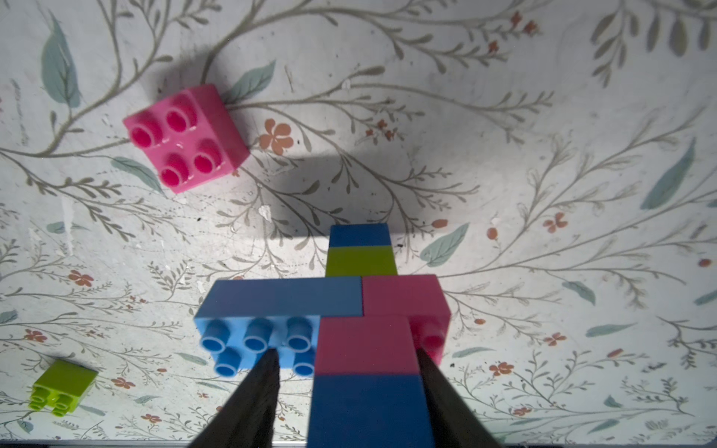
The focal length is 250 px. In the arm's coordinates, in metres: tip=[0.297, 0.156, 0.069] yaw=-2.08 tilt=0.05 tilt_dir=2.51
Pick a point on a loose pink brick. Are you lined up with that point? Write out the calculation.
Loose pink brick: pixel (185, 138)
Going straight down, the gripper lands at: (350, 254)
Error right in the picture ≈ -0.064 m
Error up in the picture ≈ 0.068 m
Picture right, in the arm's axes = (cos(yaw), sin(yaw)) = (cos(-2.08), sin(-2.08)) = (-0.487, -0.873)
Picture up, in the arm's axes = (-sin(yaw), cos(yaw)) = (0.873, -0.487)
Move = error right · picture right + error up · picture up = -0.064 · (-0.487, -0.873) + 0.068 · (0.873, -0.487) = (0.091, 0.023) m
Goal = tip + move = (0.297, 0.156) + (0.091, 0.023) = (0.388, 0.179) m
Length of the move = √(0.091² + 0.023²) = 0.094 m
Lined up (within 0.02 m)? 0.094 ≥ 0.02, so no
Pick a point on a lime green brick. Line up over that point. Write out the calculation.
Lime green brick: pixel (61, 384)
Going straight down, the gripper lands at: (350, 254)
Error right in the picture ≈ -0.228 m
Error up in the picture ≈ -0.114 m
Picture right, in the arm's axes = (cos(yaw), sin(yaw)) = (cos(-2.08), sin(-2.08)) = (-0.487, -0.873)
Picture up, in the arm's axes = (-sin(yaw), cos(yaw)) = (0.873, -0.487)
Move = error right · picture right + error up · picture up = -0.228 · (-0.487, -0.873) + (-0.114) · (0.873, -0.487) = (0.012, 0.255) m
Goal = tip + move = (0.297, 0.156) + (0.012, 0.255) = (0.309, 0.411) m
Length of the move = √(0.012² + 0.255²) = 0.255 m
Lined up before the move (within 0.02 m)? 0.255 ≥ 0.02, so no
